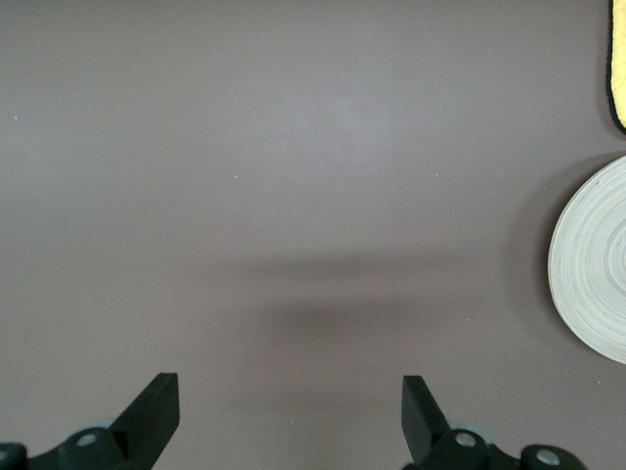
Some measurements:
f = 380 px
- camera to the point at (x=405, y=282) distance pls
In cm, please. Don't use digits.
- Fifty-four centimetres.
- distance camera the point at (x=400, y=24)
In cm, please. Don't use digits.
- Forty-nine centimetres.
- i need the depth for the point at (x=67, y=309)
In cm, please. Don't use digits.
- Fifty-nine centimetres.
- the depth at the point at (x=93, y=164) in cm? Don't use digits.
- Fifty-five centimetres.
- how far the point at (x=67, y=309) from the point at (x=400, y=24)
In cm, please. Don't use digits.
- Sixty-four centimetres.
- How far is the point at (x=45, y=183) from me, looking through this camera in cm? Don't use digits.
- Fifty-six centimetres.
- The point at (x=440, y=236) is how far from the camera in cm? Don't use digits.
- Fifty-three centimetres.
